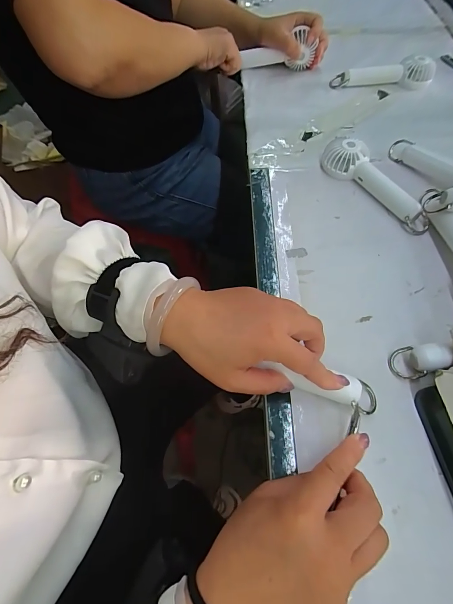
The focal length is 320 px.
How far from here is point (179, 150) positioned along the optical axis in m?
0.656

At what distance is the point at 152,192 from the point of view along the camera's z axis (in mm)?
645

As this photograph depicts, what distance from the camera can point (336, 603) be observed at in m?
0.189

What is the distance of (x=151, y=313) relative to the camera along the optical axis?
9.65 inches

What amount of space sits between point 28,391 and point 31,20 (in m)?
0.354

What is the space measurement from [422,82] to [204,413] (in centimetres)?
91.4

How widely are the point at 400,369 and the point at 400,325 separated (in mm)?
47

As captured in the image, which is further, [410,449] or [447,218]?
[447,218]

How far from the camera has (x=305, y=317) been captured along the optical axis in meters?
0.269

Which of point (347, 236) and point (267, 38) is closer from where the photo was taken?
point (347, 236)

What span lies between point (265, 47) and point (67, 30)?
1.156ft

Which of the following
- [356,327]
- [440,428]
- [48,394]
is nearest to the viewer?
[48,394]

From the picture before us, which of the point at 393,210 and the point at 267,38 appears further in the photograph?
the point at 267,38

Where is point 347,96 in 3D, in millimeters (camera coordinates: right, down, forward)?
(198, -336, 530)

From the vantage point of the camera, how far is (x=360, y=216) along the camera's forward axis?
39.8 centimetres

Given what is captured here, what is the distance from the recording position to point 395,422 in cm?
28.4

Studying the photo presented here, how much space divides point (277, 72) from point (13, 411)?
62.9 cm

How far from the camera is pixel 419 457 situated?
0.887 ft

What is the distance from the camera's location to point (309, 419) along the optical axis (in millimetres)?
285

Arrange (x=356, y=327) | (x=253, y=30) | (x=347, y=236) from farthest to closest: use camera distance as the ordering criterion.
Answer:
(x=253, y=30) → (x=347, y=236) → (x=356, y=327)

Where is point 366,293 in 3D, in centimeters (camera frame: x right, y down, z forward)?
(14.9, -0.9, 34.6)

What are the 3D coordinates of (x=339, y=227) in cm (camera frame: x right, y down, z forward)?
(13.6, -8.9, 39.0)

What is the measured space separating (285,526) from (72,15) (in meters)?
0.471
